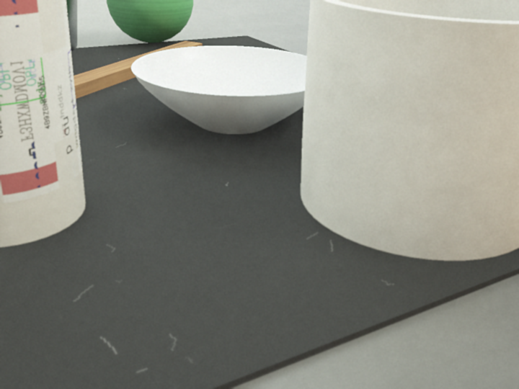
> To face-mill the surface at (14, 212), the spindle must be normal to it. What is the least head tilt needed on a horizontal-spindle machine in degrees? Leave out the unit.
0
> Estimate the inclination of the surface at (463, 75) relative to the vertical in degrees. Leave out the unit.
1
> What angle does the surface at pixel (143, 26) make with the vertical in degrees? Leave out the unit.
29
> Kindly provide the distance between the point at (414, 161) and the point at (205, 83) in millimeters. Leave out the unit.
173
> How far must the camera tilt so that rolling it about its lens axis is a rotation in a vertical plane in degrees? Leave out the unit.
26
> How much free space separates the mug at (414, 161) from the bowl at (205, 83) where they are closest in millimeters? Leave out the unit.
18
